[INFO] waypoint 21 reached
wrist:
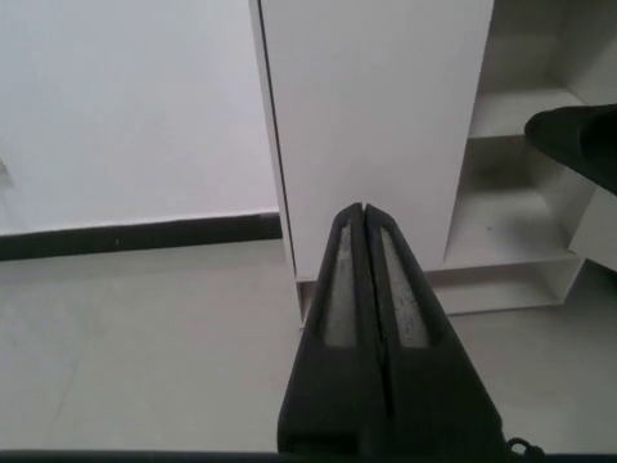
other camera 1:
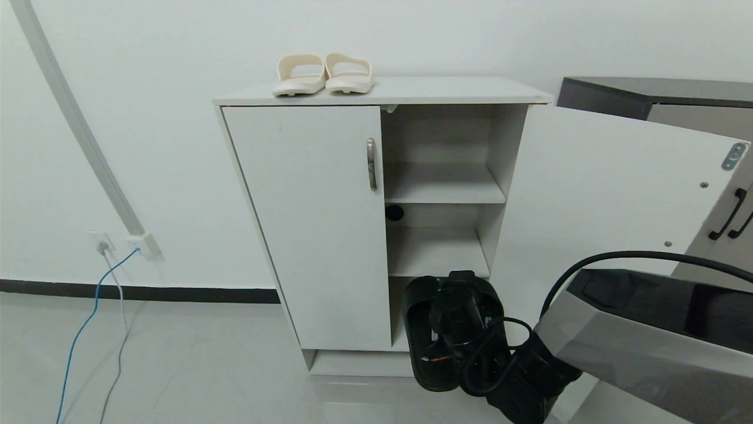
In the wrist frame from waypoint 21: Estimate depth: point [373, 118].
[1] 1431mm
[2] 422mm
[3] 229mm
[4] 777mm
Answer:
[2] 422mm
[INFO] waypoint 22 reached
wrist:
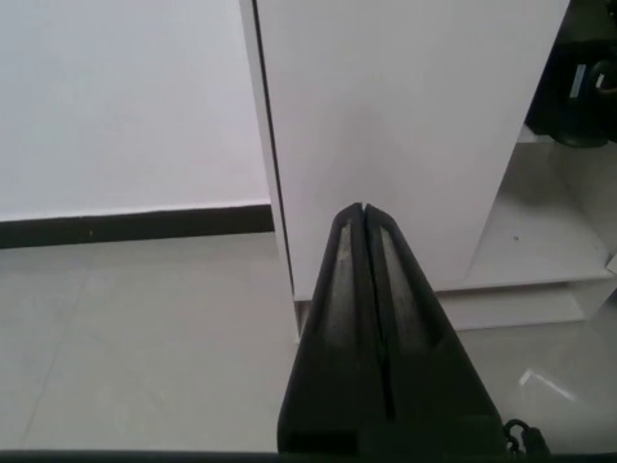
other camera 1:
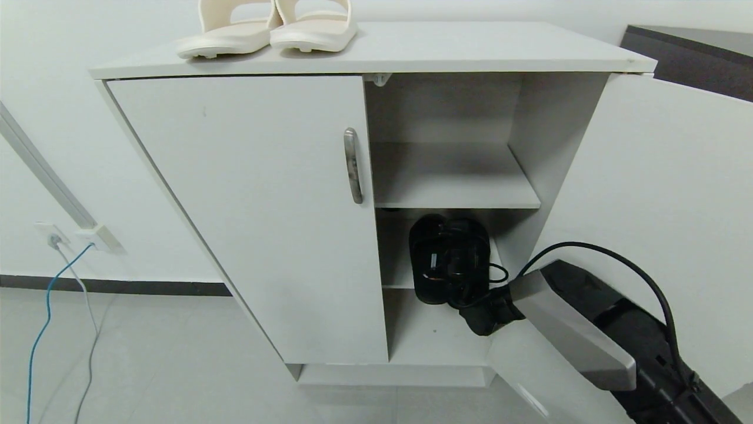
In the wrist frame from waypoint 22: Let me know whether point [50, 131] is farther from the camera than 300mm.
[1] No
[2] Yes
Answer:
[2] Yes
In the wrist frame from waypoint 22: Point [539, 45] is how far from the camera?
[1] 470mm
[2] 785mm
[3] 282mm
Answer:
[3] 282mm
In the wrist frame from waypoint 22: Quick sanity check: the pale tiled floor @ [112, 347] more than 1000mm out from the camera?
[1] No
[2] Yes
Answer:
[1] No
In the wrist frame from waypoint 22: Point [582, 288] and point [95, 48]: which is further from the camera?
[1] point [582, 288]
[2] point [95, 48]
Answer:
[1] point [582, 288]
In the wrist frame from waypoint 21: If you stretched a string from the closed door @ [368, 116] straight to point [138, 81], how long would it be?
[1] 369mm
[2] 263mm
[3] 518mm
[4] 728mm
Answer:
[1] 369mm
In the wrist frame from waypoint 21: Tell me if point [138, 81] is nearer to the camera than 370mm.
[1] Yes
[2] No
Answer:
[2] No
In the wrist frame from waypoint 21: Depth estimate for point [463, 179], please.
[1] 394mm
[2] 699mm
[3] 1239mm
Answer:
[2] 699mm
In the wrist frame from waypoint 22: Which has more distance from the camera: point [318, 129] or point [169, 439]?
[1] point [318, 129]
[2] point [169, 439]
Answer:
[2] point [169, 439]
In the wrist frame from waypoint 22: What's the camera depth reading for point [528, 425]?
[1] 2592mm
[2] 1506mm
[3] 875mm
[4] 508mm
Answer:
[4] 508mm
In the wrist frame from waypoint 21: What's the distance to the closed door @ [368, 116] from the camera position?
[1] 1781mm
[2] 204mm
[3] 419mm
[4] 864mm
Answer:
[3] 419mm
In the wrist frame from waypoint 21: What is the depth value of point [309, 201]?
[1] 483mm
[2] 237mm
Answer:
[1] 483mm
